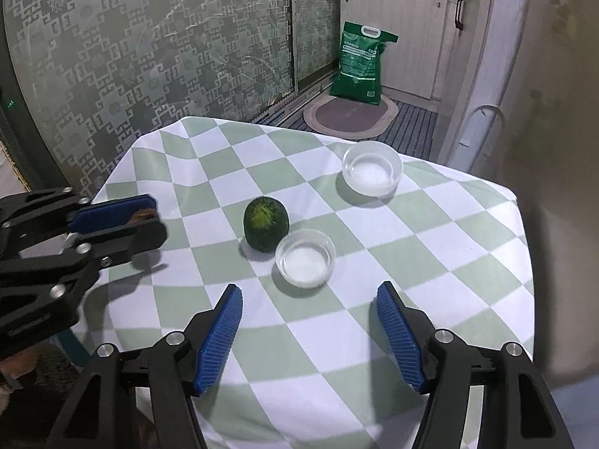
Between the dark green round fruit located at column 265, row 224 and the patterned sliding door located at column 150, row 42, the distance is 0.569 meters.
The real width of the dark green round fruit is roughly 0.026 meters.
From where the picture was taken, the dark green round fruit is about 0.136 meters away.
